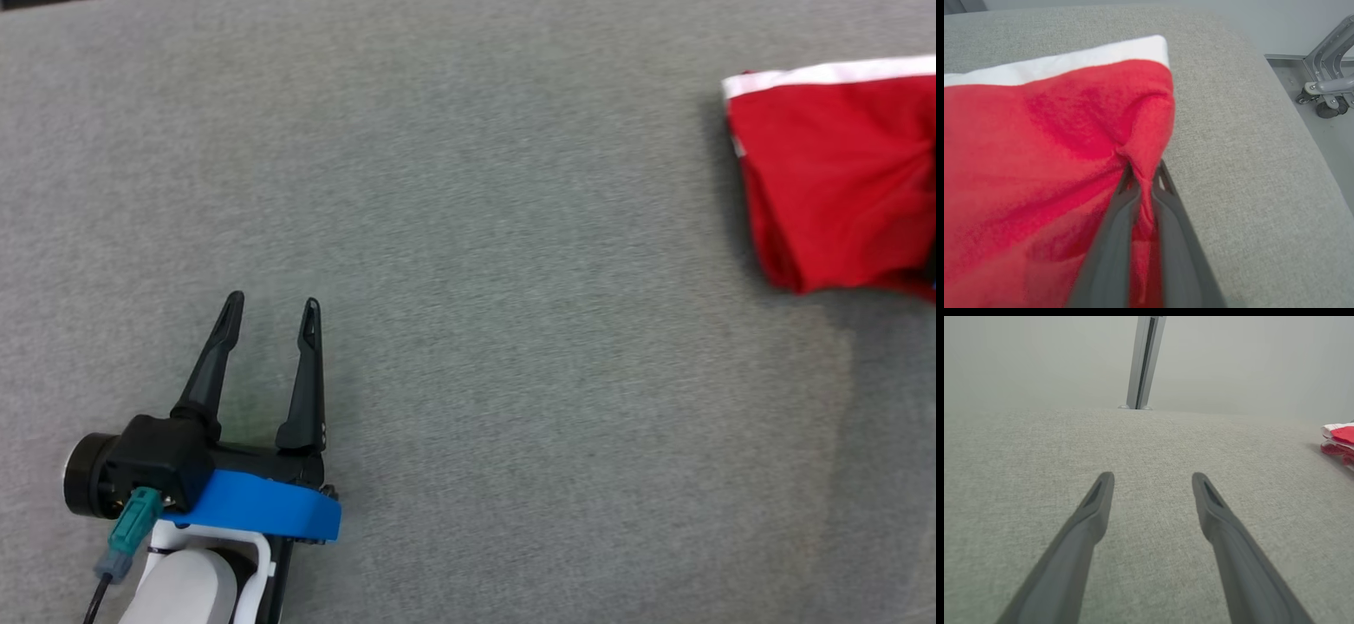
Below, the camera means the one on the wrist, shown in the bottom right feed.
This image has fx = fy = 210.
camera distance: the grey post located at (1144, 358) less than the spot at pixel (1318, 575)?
no
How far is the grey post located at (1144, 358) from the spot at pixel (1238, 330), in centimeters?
27.0 cm
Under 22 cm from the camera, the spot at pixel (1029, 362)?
no
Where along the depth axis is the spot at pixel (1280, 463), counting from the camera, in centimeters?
23.5 cm
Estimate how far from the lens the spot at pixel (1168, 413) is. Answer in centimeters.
29.9 cm
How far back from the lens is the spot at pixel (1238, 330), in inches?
21.1 in
